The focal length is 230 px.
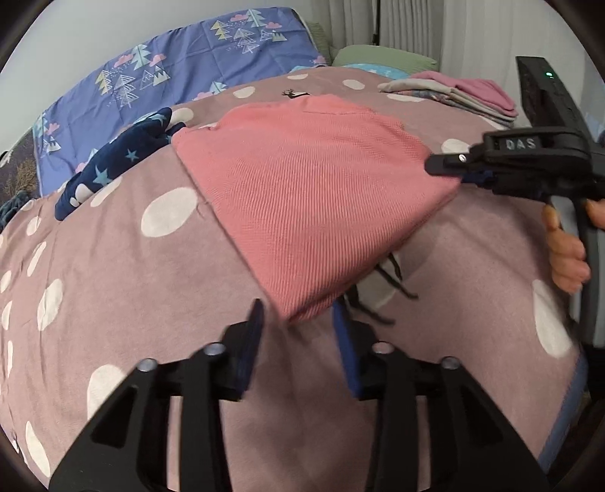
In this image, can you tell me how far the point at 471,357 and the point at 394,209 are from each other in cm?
10.6

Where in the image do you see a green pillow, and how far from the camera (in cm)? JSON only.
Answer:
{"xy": [378, 59], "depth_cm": 73.4}

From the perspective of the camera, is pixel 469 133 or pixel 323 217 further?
pixel 469 133

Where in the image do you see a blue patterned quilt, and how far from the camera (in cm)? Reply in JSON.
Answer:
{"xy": [170, 83], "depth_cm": 68.4}

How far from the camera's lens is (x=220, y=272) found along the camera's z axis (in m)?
0.15

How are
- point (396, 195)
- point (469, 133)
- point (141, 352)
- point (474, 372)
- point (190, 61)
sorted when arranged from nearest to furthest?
point (474, 372) → point (141, 352) → point (396, 195) → point (469, 133) → point (190, 61)

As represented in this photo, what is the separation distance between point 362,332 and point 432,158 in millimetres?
153

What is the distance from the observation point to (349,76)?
1.978 ft

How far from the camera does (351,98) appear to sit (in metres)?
0.33

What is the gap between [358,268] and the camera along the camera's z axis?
0.417 ft

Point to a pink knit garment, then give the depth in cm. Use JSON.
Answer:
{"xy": [303, 182], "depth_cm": 14.8}

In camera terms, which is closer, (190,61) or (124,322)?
(124,322)

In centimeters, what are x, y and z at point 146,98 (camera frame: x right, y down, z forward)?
(-63.8, -61.1, 65.6)

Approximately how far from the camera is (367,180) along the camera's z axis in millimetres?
155

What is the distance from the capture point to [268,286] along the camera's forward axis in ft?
0.41

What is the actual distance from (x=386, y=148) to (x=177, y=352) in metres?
0.22

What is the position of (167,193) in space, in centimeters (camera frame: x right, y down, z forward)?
(-14.4, -5.7, 21.9)

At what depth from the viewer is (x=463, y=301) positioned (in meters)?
0.12

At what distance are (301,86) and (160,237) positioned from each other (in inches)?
24.32

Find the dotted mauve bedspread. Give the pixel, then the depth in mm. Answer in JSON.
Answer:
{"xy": [114, 284], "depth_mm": 145}

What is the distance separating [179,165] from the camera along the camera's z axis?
0.25m
